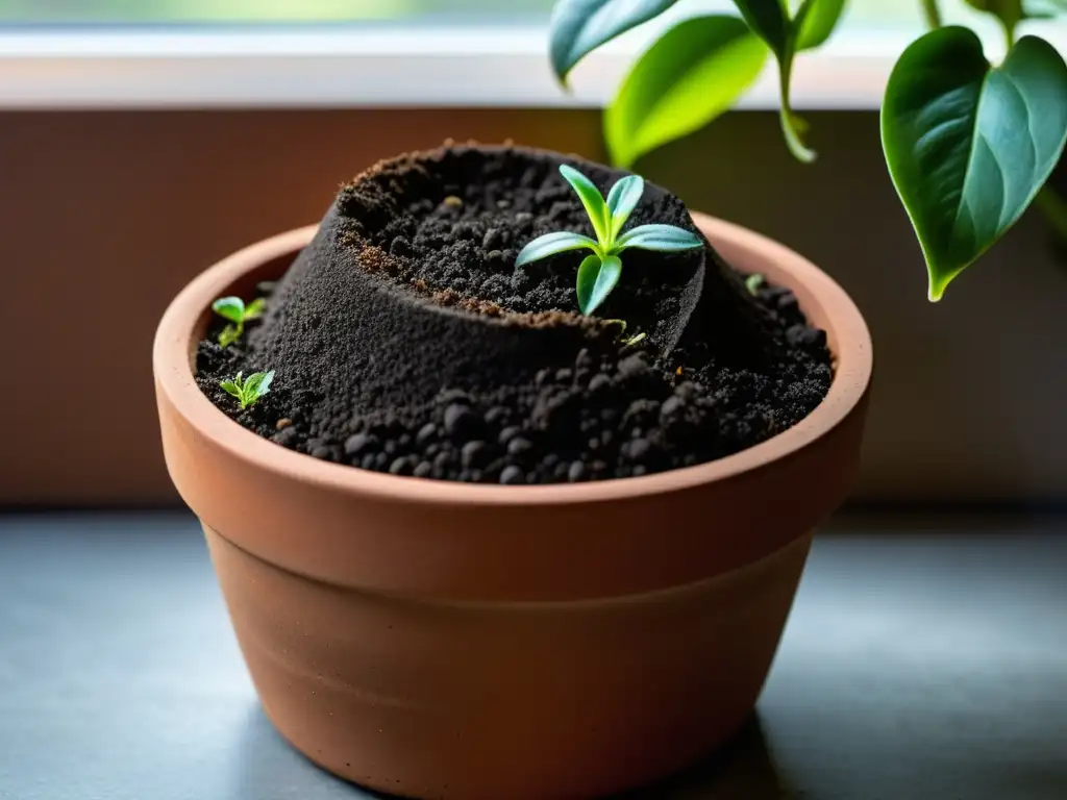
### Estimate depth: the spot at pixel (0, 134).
437 millimeters

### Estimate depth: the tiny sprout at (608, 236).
364 millimeters

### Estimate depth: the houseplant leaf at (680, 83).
425 millimeters

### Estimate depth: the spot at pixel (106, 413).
471 millimeters

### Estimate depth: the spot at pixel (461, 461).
339 millimeters

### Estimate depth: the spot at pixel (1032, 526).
477 millimeters

